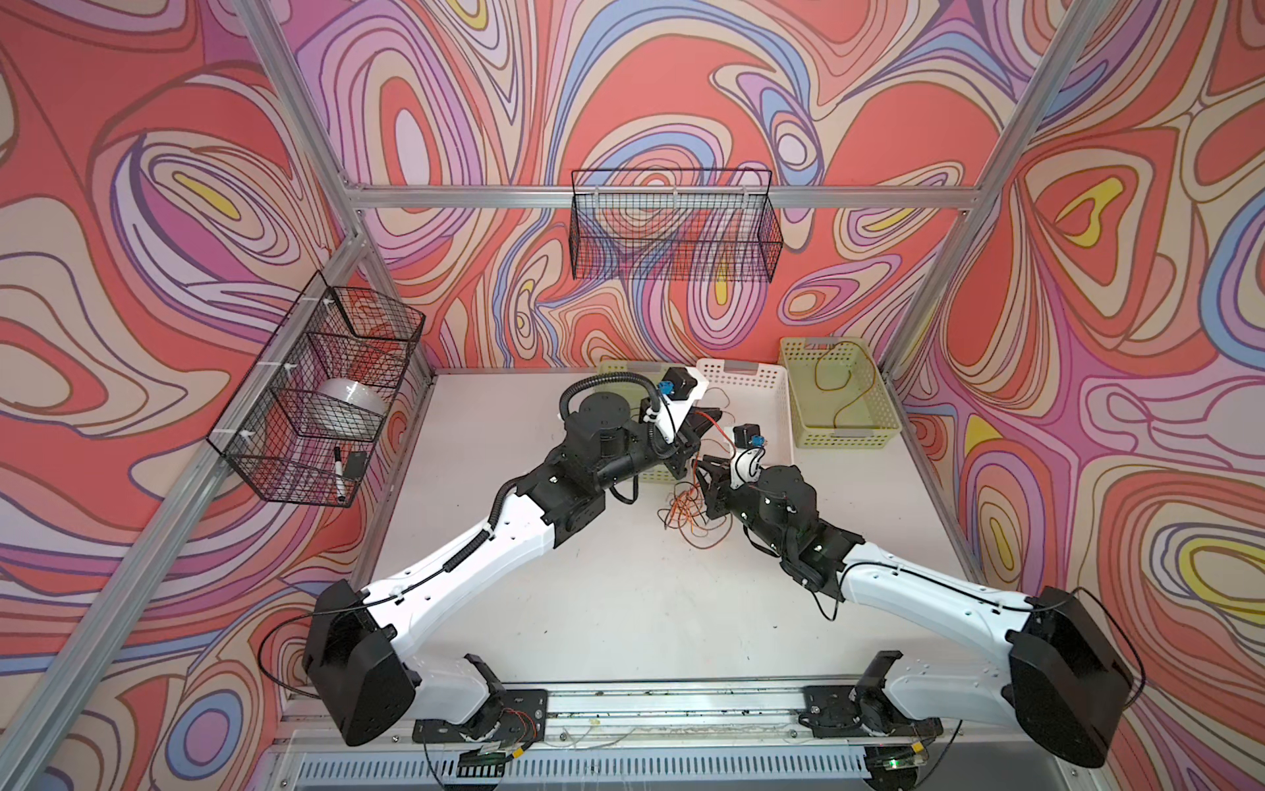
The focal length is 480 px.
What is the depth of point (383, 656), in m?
0.387
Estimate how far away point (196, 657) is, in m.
0.602
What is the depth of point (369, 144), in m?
0.865
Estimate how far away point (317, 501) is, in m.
0.692
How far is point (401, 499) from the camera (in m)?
0.999
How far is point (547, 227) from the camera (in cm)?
99.8
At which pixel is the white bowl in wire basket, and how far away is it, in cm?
(342, 403), 70.7 cm
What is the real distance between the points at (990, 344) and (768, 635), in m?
0.690
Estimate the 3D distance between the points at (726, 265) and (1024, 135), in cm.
54.9
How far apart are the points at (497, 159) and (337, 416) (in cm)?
54.0
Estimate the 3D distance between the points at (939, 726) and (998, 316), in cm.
71.0
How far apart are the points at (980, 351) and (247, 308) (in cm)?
126.0
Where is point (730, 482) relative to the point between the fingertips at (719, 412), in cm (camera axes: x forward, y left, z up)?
3.4, -2.2, -10.0
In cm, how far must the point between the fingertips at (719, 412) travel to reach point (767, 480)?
11.3
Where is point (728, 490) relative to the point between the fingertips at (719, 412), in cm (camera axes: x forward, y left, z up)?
4.0, -1.9, -11.4
